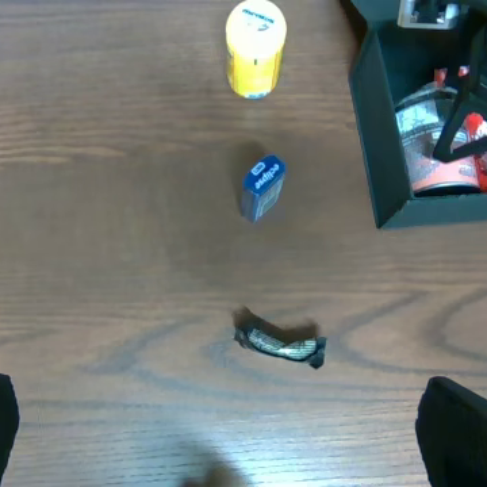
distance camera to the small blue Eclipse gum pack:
378 mm
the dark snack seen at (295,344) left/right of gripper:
right
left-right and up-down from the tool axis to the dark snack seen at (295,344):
right: 73 mm, down: 177 mm
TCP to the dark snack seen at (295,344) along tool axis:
236 mm
